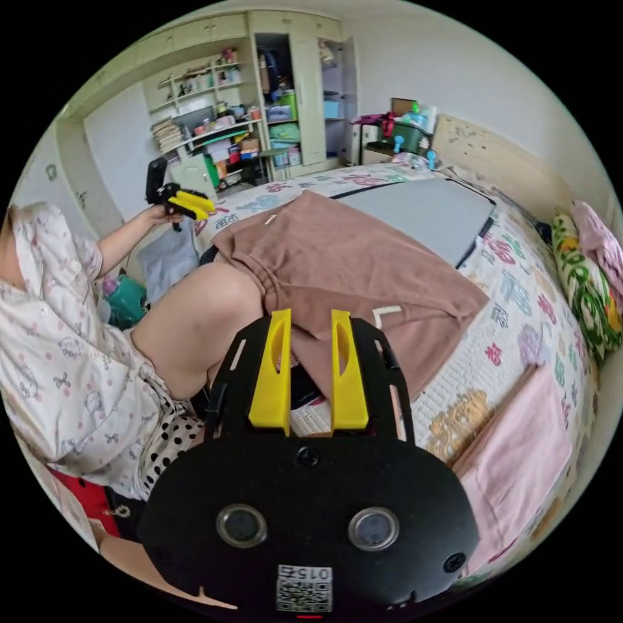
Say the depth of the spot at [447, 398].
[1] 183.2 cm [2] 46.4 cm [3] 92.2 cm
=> [2] 46.4 cm
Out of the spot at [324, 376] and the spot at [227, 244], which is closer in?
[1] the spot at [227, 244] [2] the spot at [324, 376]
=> [2] the spot at [324, 376]
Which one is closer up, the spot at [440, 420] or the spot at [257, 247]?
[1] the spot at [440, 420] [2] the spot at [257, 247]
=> [1] the spot at [440, 420]
